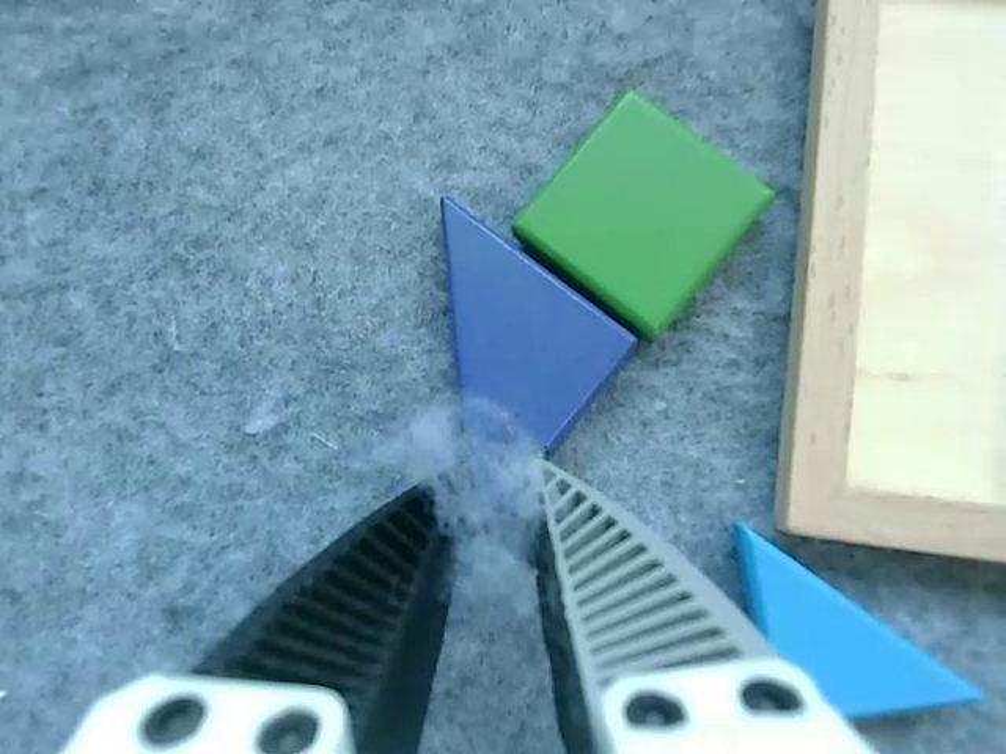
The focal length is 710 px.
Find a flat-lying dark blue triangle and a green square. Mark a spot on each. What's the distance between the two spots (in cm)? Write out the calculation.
Flat-lying dark blue triangle: at (536, 349), depth: about 12.9 cm
Green square: at (640, 215), depth: about 13.0 cm
Gap across the image: about 3.1 cm
Depth gap = 13.0 - 12.9 = 0.1 cm
Total distance = sqrt(gap across the image^2 + depth gap^2) = sqrt(3.1^2 + 0.1^2) = 3.1 cm
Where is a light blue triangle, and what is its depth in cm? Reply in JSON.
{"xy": [871, 671], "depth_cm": 11.6}
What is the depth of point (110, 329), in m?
0.147
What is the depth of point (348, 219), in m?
0.146
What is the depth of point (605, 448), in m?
0.134
